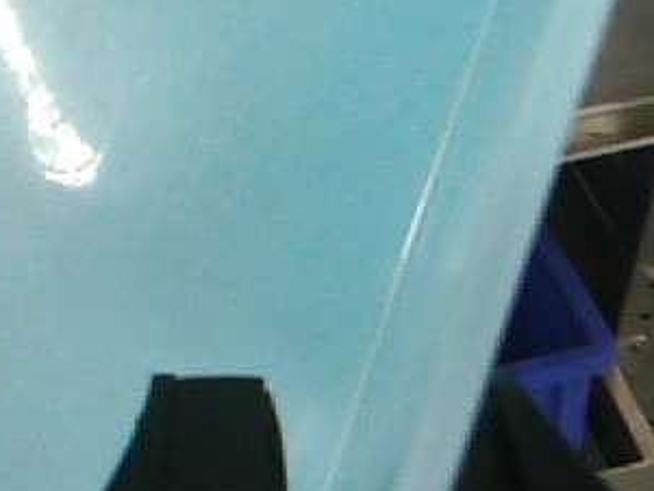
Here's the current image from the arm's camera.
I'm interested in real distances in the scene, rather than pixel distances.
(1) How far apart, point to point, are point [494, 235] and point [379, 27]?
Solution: Estimated: 89 mm.
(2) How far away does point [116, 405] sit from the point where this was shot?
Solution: Point [116, 405] sits about 202 mm away.
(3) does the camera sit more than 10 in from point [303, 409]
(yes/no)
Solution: no
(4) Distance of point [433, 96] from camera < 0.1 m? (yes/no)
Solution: no
